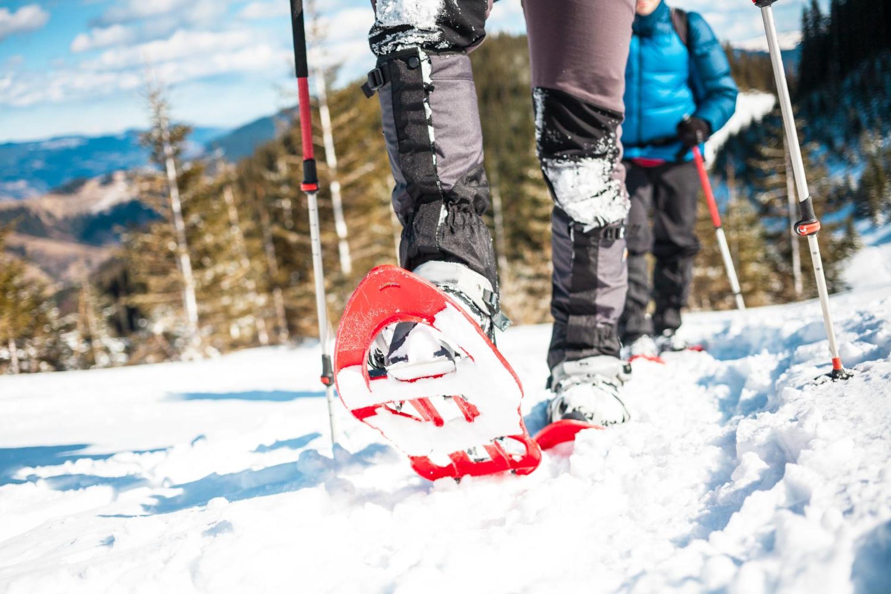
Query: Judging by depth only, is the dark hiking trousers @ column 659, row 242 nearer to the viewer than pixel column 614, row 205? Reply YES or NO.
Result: NO
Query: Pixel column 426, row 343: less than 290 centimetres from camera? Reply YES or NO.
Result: YES
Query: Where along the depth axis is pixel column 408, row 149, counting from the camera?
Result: It's about 1.403 metres away.
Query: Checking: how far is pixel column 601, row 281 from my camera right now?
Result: Around 1.752 metres.
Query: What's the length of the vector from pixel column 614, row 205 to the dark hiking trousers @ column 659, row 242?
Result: Around 1.575 metres, point to point.
